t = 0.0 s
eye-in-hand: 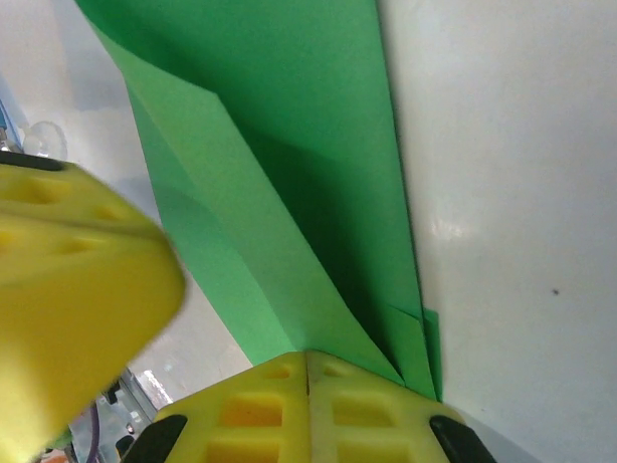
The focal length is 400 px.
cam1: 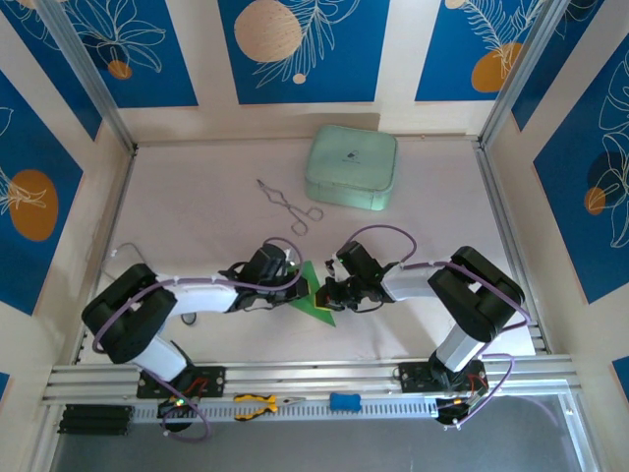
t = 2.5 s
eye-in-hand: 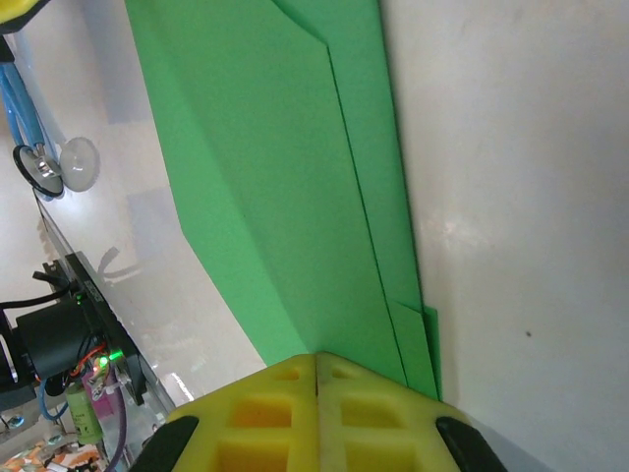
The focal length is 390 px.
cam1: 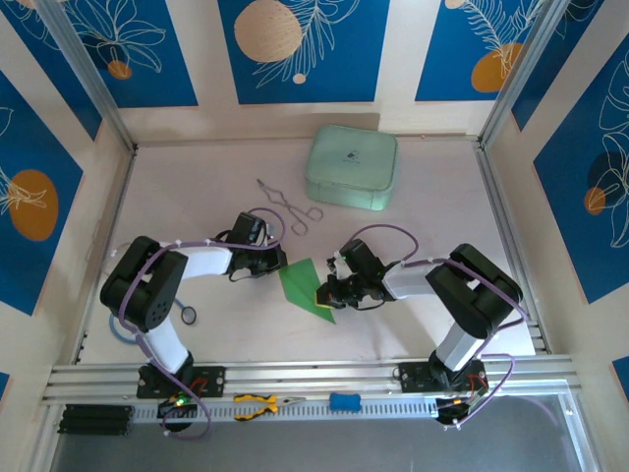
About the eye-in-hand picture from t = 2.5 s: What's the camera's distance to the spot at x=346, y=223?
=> 2.8 inches
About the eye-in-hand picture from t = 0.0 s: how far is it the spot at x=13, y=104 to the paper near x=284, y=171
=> 11.6 inches
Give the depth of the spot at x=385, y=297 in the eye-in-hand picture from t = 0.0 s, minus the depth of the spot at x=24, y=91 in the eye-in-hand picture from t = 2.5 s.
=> -10.2 inches
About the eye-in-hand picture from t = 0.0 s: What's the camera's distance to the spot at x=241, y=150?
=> 3.4 inches
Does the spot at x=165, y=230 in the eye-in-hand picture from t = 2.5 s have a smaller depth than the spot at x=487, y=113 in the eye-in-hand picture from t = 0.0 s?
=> no
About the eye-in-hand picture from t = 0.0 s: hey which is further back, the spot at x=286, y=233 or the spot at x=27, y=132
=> the spot at x=27, y=132
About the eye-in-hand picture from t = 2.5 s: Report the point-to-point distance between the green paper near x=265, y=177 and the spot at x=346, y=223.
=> 1.0 inches
